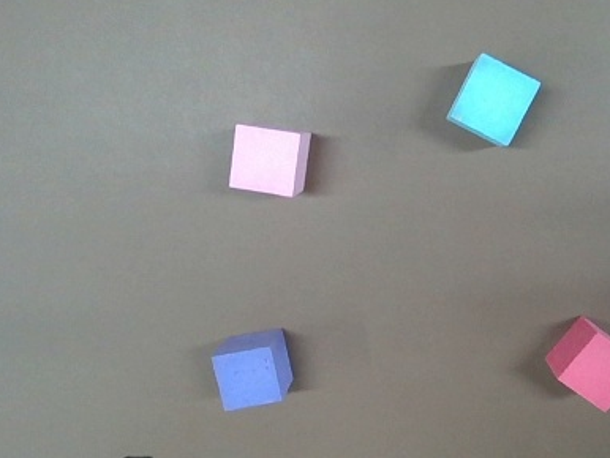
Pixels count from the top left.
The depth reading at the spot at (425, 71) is 59.5 centimeters.
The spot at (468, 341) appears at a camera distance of 62.6 centimeters.
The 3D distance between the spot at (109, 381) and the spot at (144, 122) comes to 28.8 centimeters.
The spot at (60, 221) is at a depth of 68.0 centimeters.
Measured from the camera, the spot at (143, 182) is 65.9 centimeters away.
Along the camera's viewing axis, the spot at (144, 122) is 65.0 centimeters out.
